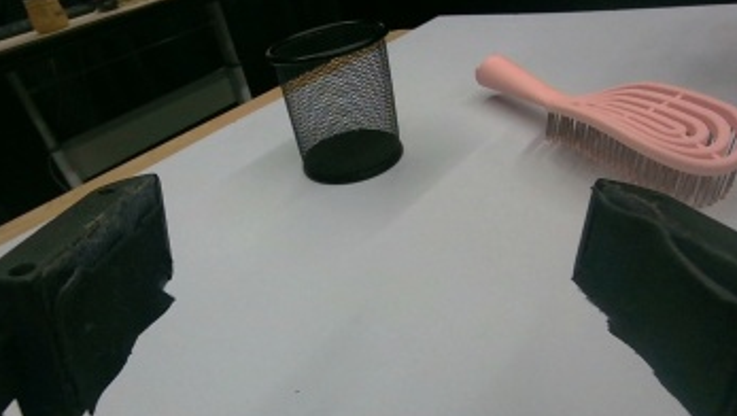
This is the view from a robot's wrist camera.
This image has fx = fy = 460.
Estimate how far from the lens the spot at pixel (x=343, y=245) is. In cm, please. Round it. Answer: 29 centimeters
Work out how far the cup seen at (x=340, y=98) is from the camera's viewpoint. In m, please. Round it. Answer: 0.32 meters
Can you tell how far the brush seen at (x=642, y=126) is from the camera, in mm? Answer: 281 millimeters
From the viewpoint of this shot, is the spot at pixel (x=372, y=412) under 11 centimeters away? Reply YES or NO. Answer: NO
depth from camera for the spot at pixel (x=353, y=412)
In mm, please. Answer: 193 millimeters
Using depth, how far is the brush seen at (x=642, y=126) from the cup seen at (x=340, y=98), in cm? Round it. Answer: 19 centimeters
